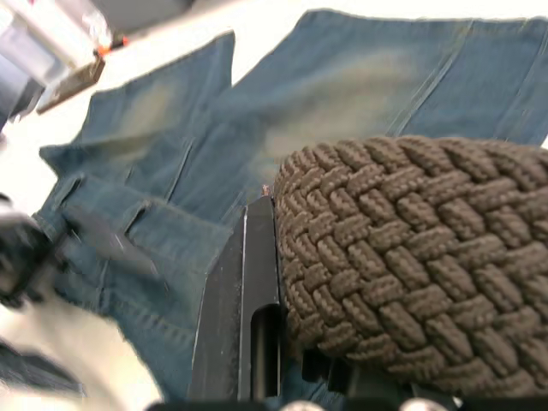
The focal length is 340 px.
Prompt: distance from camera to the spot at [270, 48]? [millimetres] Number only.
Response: 439

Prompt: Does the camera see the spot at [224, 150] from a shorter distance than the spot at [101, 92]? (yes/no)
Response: yes

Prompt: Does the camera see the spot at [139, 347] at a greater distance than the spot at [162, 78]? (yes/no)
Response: no

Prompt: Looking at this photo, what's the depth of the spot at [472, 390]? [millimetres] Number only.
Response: 51

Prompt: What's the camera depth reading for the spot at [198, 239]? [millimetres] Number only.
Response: 292

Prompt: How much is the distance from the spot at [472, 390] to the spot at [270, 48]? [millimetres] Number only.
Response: 453

